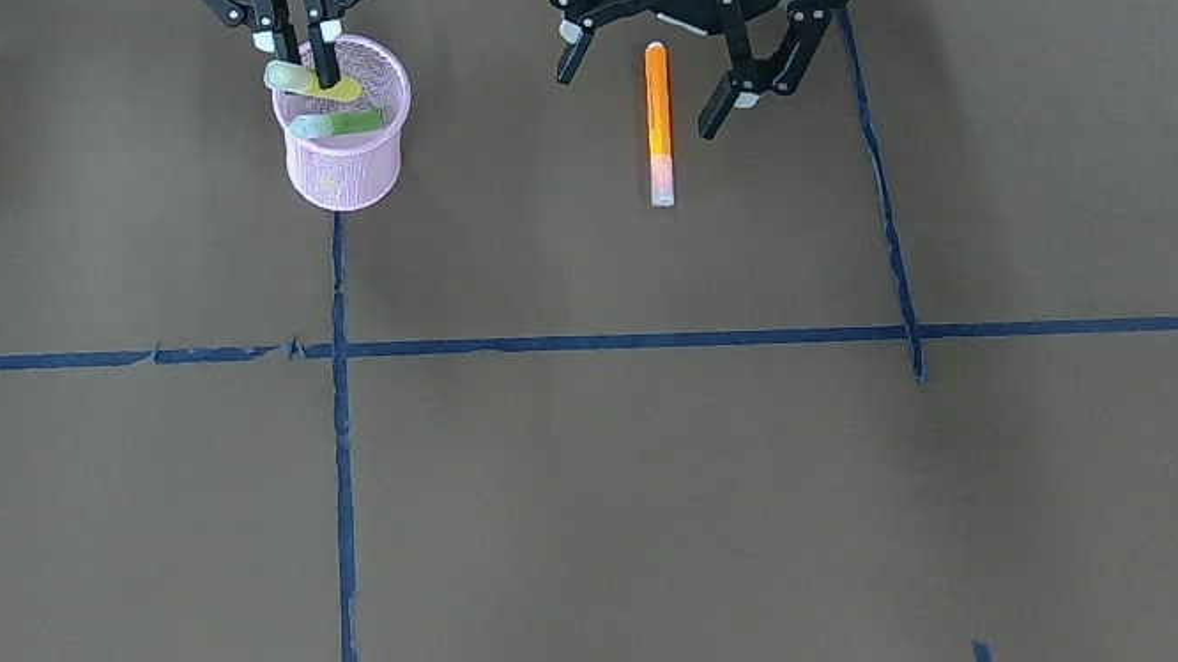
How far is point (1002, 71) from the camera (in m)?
0.950
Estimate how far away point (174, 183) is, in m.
0.882
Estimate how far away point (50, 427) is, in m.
0.808
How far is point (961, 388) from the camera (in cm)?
84.4
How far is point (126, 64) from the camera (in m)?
0.917
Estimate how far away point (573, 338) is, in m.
0.842
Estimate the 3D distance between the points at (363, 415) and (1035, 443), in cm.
45.4
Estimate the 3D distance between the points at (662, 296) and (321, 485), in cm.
27.0
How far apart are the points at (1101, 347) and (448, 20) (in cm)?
52.4
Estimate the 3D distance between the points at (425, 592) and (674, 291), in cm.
26.9
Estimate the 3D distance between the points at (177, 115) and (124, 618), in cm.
35.3
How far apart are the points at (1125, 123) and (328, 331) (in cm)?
62.6
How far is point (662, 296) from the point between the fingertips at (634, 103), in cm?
18.9
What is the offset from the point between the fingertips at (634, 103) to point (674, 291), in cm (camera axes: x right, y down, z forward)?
5.2, 12.1, 13.8
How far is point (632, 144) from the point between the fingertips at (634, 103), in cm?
19.3
